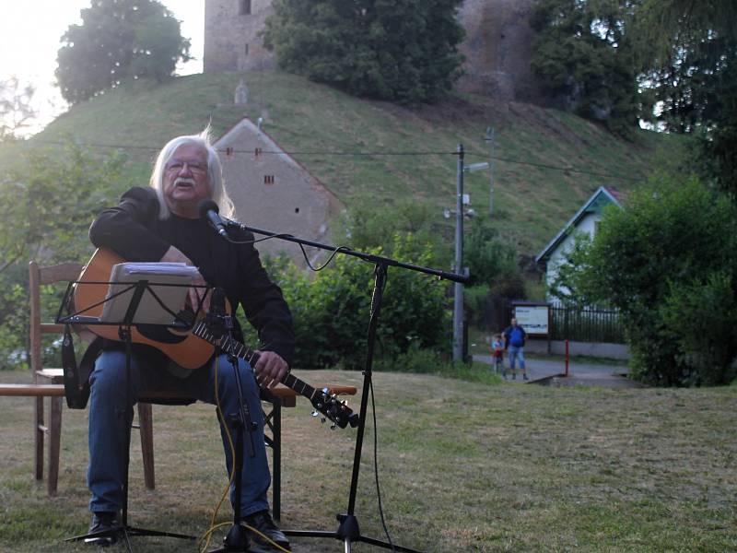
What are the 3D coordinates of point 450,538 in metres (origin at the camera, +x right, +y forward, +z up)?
(0.31, 3.71, -0.99)

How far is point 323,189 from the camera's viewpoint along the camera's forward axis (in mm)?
32344

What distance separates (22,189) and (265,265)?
496 centimetres

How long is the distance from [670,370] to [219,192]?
1475 centimetres

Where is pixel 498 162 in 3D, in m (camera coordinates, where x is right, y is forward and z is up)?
(7.18, 54.16, 6.27)

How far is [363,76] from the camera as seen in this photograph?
55656 millimetres

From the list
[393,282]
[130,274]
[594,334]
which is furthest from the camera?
[594,334]

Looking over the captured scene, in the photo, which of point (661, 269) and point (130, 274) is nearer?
point (130, 274)

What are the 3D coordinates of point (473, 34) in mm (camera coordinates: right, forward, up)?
(7323, 68250, 16788)

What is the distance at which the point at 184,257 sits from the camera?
3.62 metres

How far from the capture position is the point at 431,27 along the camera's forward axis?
192ft

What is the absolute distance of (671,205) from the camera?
1959cm

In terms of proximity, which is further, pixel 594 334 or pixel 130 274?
pixel 594 334

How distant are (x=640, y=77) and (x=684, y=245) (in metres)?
8.57

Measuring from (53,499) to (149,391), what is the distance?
84 cm

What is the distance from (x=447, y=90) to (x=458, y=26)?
388 centimetres

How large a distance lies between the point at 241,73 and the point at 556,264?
3128 centimetres

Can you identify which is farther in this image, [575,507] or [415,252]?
[415,252]

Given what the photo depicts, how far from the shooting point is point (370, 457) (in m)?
5.39

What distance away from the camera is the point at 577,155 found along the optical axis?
58719mm

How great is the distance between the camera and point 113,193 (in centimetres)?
1391

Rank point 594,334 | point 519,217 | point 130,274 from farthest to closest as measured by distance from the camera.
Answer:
point 519,217, point 594,334, point 130,274

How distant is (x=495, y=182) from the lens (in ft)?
167
